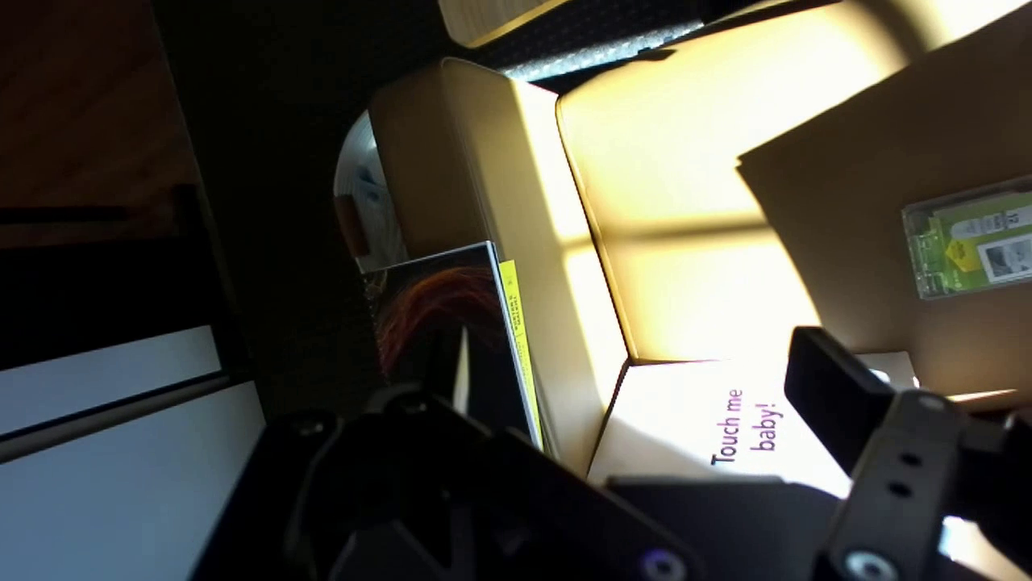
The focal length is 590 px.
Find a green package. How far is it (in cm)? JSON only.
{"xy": [975, 237], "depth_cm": 55.3}
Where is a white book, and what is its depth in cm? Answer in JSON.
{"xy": [685, 411], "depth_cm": 64.3}
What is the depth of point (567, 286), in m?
0.668
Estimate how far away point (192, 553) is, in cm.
166.6
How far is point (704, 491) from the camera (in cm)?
9.5
